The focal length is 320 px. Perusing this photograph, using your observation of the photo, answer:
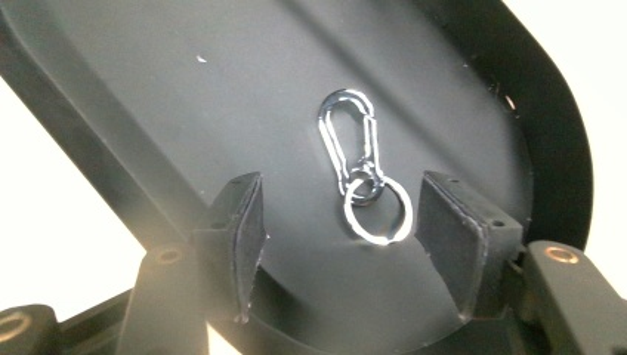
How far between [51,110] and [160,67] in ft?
0.158

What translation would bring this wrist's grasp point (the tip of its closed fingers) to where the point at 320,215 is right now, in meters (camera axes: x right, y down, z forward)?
(-0.006, 0.010, 0.027)

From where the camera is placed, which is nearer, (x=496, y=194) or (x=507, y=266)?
(x=507, y=266)

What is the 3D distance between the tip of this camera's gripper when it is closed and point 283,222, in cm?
3.7

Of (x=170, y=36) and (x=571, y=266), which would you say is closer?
(x=571, y=266)

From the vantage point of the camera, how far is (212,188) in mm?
140

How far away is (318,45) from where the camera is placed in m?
0.145

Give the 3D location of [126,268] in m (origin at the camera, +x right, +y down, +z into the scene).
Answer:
(-0.080, 0.039, 0.136)

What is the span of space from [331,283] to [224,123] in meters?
0.084

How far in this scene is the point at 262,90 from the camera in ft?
0.469

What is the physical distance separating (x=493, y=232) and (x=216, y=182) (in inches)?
4.25

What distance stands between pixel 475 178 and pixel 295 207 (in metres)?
0.081

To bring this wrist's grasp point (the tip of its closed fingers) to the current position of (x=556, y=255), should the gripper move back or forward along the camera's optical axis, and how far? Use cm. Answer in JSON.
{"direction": "back", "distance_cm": 4.8}

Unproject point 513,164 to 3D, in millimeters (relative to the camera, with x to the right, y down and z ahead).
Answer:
(89, -5, 142)

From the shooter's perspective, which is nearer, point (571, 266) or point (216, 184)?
point (571, 266)

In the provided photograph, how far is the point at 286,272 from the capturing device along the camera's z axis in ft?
0.451

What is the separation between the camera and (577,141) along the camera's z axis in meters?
0.117

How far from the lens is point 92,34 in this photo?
14.4 cm

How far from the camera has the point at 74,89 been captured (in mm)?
142

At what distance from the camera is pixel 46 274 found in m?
0.135

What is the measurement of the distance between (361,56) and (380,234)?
8.0 cm

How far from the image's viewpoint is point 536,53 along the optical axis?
12.1 centimetres

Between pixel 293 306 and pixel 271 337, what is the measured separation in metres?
0.016

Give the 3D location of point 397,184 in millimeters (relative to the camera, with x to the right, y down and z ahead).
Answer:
(37, 3, 141)

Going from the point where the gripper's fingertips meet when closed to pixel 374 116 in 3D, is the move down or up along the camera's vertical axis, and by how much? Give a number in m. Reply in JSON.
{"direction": "up", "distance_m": 0.034}
